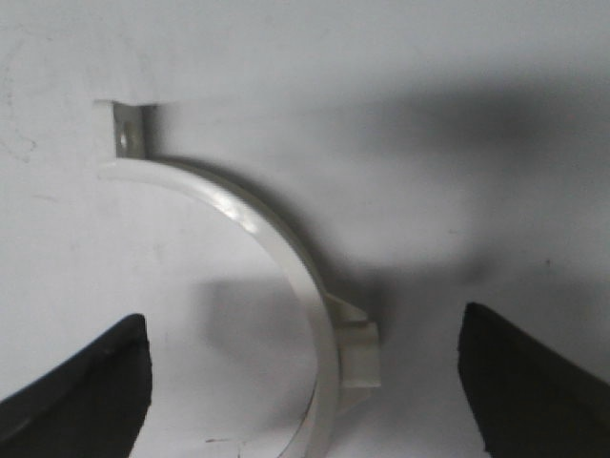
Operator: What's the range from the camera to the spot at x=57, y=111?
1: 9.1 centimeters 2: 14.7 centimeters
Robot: 2
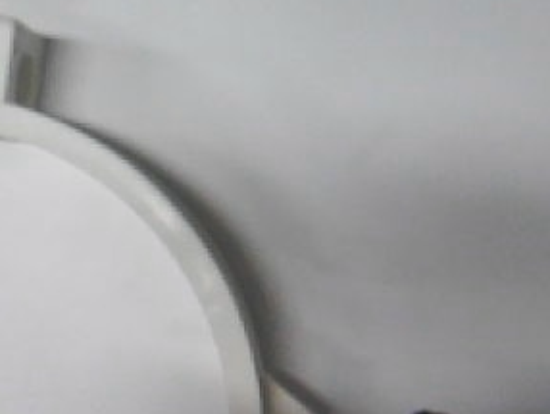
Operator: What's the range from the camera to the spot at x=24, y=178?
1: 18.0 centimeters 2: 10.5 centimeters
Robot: 1
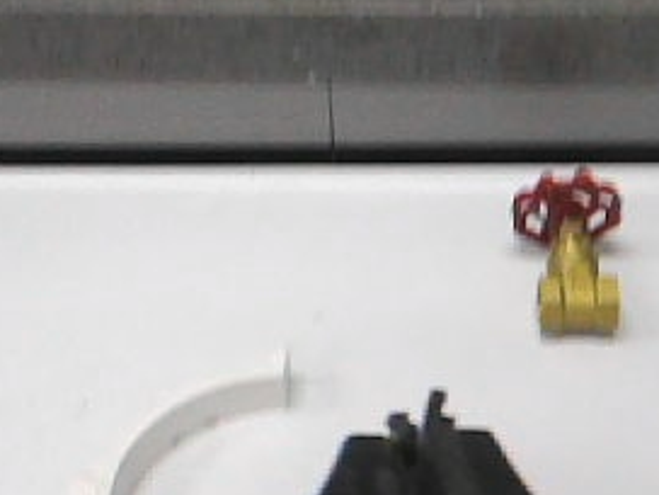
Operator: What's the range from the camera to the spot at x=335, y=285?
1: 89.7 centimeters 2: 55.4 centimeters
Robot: 2
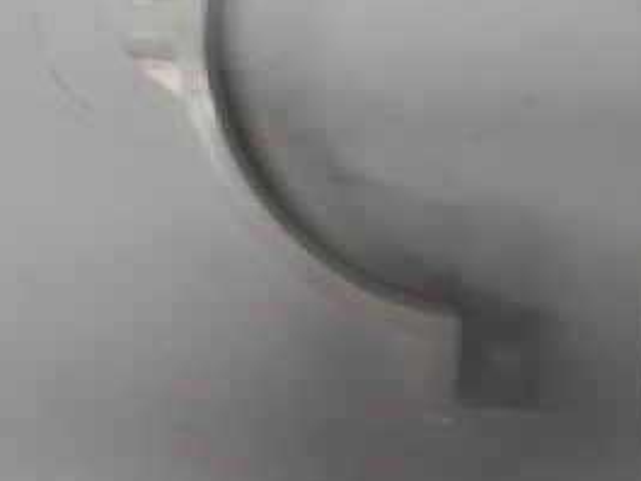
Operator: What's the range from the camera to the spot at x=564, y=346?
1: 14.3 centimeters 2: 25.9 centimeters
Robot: 2
